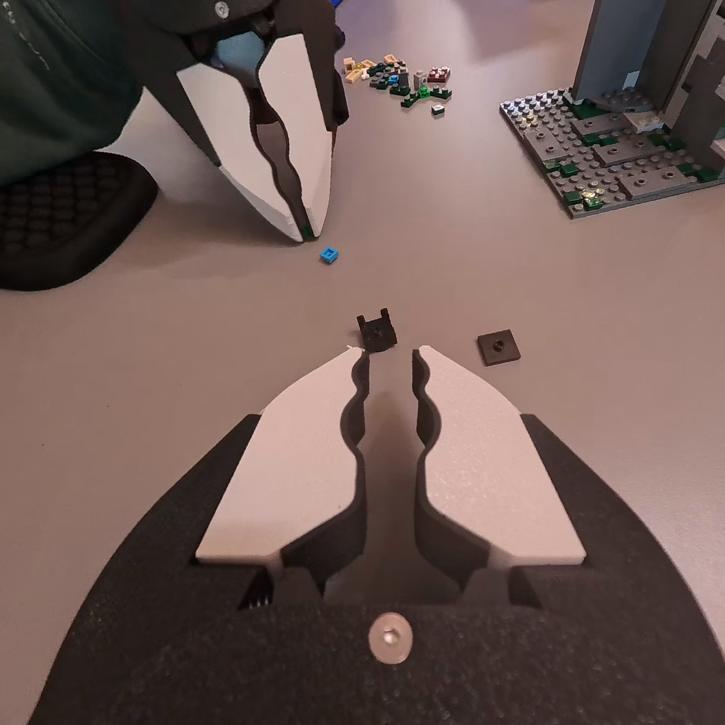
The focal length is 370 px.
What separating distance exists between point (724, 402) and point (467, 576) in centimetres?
15.1

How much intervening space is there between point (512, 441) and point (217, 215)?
262 mm

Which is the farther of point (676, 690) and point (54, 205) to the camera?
point (54, 205)

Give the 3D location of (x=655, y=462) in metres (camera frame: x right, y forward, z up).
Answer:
(0.116, 0.136, -0.040)

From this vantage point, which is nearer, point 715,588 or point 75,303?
point 715,588

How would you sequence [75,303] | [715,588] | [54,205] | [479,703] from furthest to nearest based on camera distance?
[54,205]
[75,303]
[715,588]
[479,703]

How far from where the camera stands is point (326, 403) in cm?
9.9

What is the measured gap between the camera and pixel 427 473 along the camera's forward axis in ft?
0.252

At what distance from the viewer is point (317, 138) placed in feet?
0.679

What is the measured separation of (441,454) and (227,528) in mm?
45

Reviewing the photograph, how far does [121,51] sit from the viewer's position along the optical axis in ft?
0.828

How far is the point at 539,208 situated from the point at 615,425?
13.7 cm

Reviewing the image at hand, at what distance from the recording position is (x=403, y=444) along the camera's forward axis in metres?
0.161

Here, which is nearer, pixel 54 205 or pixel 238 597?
pixel 238 597

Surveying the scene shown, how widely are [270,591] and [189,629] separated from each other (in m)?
0.013

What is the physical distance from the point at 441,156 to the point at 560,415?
7.86 inches

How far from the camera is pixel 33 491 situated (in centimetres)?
18.7

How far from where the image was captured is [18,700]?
142 mm

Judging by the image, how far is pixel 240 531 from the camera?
6.8cm

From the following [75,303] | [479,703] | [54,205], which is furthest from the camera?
[54,205]

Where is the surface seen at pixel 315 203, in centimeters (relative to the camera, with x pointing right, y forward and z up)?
(-2.5, 22.2, 9.1)

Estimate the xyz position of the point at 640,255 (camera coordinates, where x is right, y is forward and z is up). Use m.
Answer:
(0.147, 0.187, 0.056)

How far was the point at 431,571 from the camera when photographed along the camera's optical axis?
134 mm
